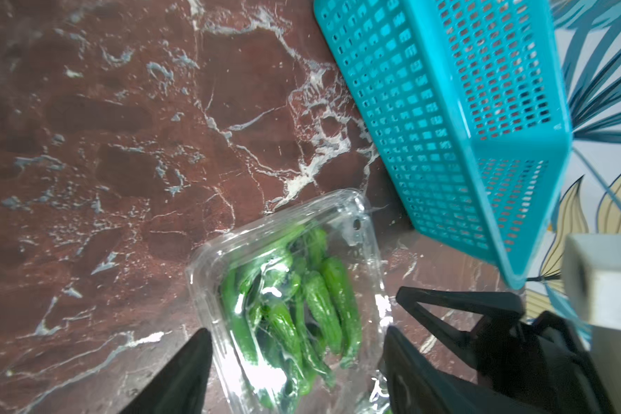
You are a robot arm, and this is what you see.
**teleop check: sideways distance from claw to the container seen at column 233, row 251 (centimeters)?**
Left by 5.2 cm

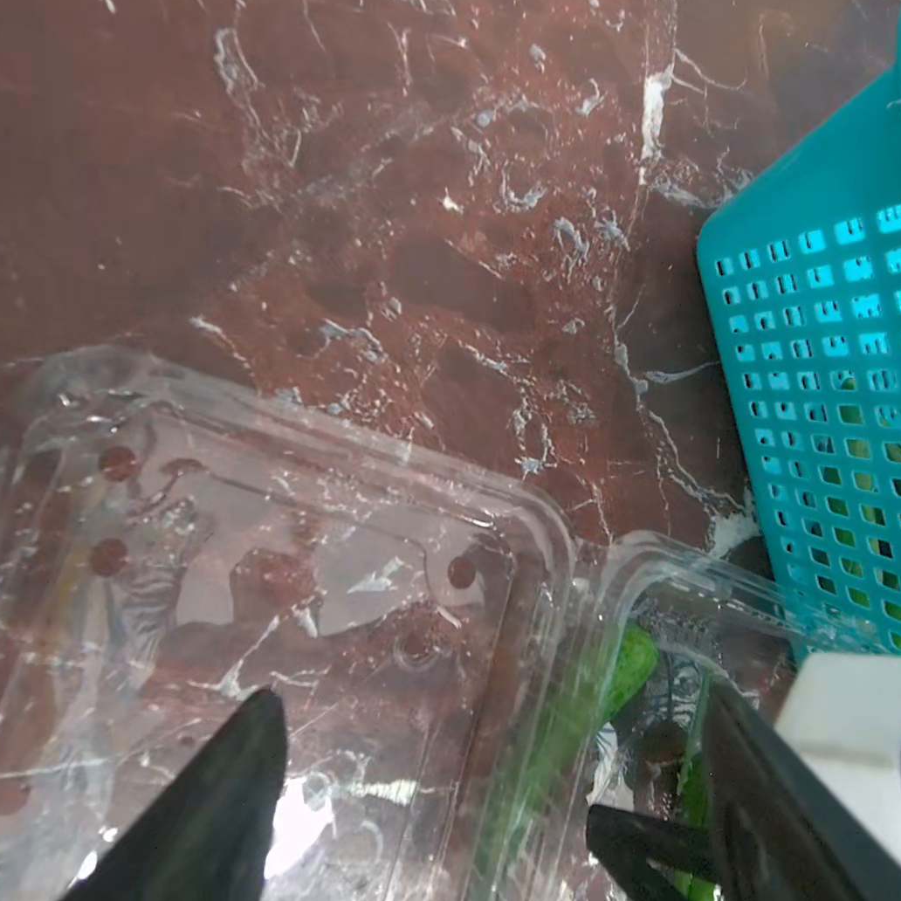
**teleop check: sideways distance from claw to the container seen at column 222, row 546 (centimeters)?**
Left by 7.0 cm

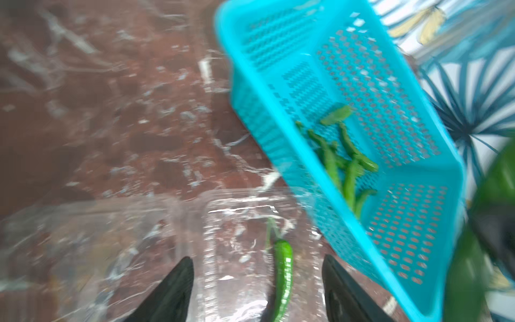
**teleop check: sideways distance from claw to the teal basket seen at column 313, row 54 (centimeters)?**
Right by 10.6 cm

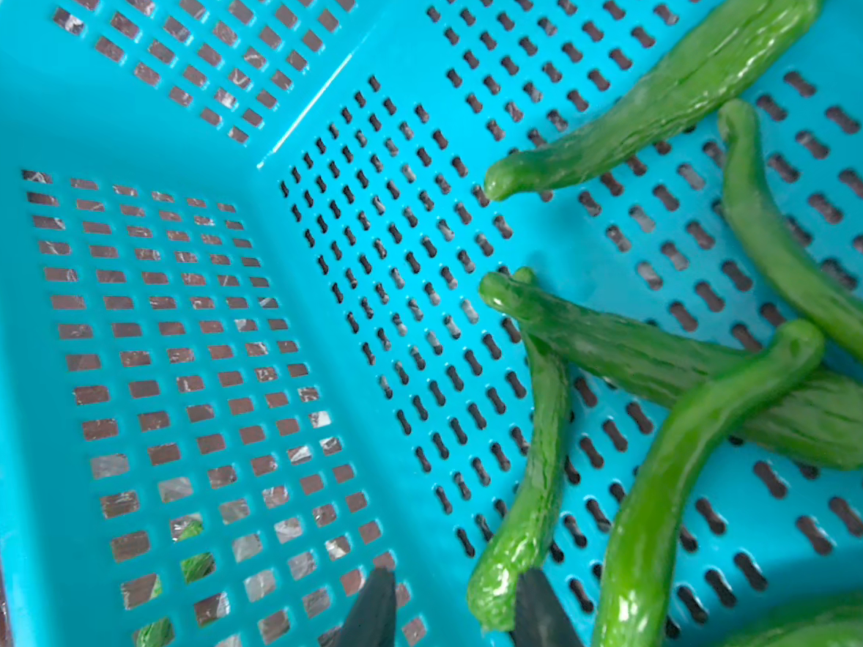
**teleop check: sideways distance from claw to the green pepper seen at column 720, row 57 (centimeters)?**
Right by 7.5 cm

